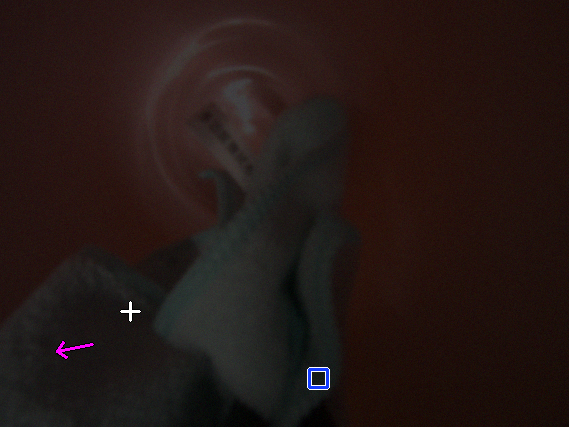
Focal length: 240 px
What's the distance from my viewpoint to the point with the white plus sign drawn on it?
around 7.4 cm
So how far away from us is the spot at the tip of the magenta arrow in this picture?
around 5.8 cm
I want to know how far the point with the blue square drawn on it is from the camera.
around 6.3 cm
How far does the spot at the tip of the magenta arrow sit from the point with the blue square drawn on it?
around 6.6 cm
